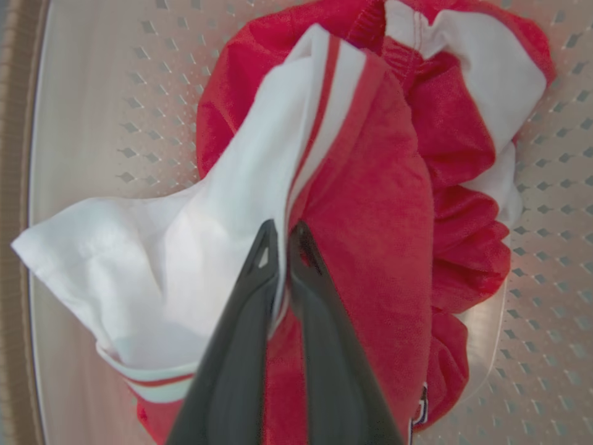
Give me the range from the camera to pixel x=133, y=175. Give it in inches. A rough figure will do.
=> 6 in
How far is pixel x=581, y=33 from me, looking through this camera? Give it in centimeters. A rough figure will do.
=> 14 cm
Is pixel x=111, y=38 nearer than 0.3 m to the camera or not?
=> yes
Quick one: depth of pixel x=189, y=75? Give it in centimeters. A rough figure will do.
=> 16 cm
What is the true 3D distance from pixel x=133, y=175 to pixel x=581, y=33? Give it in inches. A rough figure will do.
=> 9 in
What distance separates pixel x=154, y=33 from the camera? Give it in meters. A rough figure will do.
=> 0.13 m
